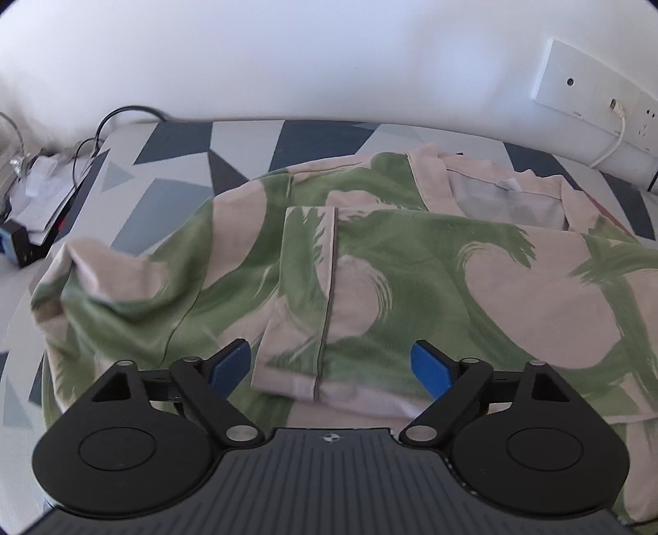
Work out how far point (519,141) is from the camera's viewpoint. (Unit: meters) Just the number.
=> 0.324
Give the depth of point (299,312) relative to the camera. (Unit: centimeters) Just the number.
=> 18.3
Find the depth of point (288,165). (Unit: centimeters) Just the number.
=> 28.7
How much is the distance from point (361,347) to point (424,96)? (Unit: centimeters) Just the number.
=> 30.1
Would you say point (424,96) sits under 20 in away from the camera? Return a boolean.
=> True
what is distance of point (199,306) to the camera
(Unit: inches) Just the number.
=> 7.7
